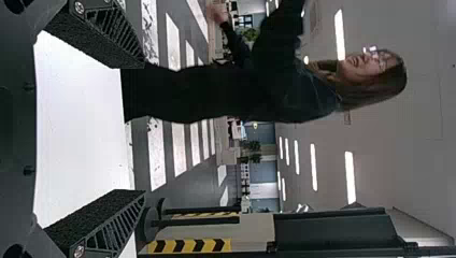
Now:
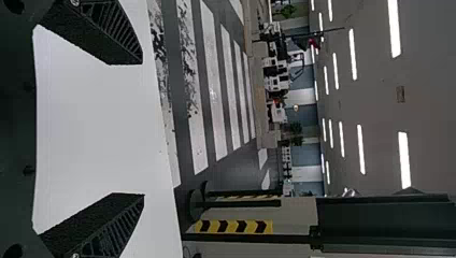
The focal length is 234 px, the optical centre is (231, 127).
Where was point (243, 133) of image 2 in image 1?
[203, 149]
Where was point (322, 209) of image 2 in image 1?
[278, 224]
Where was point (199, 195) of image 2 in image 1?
[155, 213]
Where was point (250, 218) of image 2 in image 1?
[207, 237]
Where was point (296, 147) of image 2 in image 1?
[254, 164]
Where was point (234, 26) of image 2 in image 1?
[199, 43]
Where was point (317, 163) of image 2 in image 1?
[274, 180]
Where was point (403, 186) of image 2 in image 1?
[349, 201]
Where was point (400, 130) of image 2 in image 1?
[347, 150]
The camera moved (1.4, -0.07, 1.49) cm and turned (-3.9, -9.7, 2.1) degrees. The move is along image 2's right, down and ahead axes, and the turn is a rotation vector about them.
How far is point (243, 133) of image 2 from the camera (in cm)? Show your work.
In image 1: (203, 149)
Lens distortion: small
Corrected for the turn = (203, 149) rotated by (3.9, 9.7, -2.1) degrees = (243, 133)
Disparity in x = 243 - 243 = 0 px, too small to triangulate
Depth by eye ≈ 499.5 cm
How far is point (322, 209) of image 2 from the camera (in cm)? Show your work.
In image 1: (278, 224)
Lens distortion: small
Corrected for the turn = (278, 224) rotated by (3.9, 9.7, -2.1) degrees = (323, 208)
Disparity in x = 323 - 322 = 1 px, too small to triangulate
Depth by eye ≈ 145.0 cm
